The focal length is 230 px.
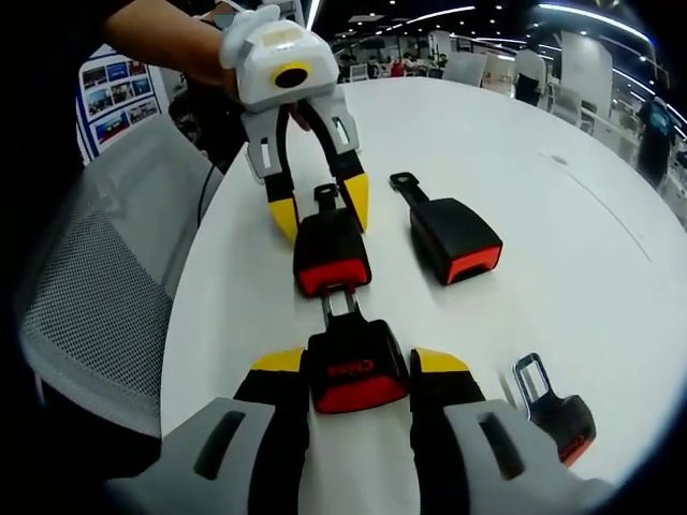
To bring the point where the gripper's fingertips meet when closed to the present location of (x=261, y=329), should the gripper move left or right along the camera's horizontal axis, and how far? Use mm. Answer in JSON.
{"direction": "left", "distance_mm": 66}

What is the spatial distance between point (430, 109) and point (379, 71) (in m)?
4.969

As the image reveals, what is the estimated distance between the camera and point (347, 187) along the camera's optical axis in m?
0.182

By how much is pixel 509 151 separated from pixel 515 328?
1.113 ft

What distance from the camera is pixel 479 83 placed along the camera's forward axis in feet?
3.310

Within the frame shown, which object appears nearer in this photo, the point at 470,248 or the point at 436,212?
the point at 470,248

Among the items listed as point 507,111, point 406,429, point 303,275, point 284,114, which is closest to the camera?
point 406,429

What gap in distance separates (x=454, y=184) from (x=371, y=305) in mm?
180

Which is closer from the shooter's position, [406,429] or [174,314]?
[406,429]

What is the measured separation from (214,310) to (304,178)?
20.3 centimetres

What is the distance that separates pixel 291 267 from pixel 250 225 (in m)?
0.090

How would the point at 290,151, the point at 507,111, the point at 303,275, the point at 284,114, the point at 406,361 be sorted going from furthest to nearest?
the point at 507,111
the point at 290,151
the point at 284,114
the point at 303,275
the point at 406,361

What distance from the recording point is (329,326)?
0.412 ft

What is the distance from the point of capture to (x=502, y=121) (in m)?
0.431

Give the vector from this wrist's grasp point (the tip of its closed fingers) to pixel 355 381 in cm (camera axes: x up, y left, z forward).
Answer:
(0.3, 0.1, -3.3)

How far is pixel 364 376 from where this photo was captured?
0.308 feet

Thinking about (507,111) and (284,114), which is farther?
(507,111)

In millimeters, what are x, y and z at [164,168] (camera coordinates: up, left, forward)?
(135, 297, 254)

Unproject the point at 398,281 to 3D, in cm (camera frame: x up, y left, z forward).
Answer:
(-2.0, -3.4, 15.7)

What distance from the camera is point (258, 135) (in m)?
0.154

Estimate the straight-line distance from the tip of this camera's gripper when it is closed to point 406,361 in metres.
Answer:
0.029

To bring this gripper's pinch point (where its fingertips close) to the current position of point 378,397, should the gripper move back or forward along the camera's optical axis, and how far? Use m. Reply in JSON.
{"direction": "back", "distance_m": 0.035}

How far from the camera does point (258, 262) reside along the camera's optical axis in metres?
0.190

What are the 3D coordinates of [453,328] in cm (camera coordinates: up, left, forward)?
(-4.8, -6.5, 12.6)

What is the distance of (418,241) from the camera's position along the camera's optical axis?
0.180m

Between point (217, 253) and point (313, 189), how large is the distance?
0.421 feet

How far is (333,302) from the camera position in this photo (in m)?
0.152
